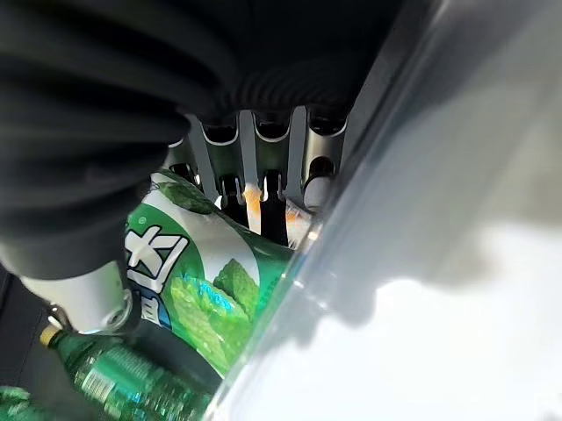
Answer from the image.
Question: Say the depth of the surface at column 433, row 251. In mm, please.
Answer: 116 mm

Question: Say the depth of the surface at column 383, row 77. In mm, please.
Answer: 136 mm

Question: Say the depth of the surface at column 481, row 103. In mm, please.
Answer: 118 mm

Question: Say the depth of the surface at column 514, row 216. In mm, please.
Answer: 106 mm

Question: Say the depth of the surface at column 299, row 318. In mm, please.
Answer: 132 mm

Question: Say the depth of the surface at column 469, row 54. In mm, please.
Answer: 122 mm

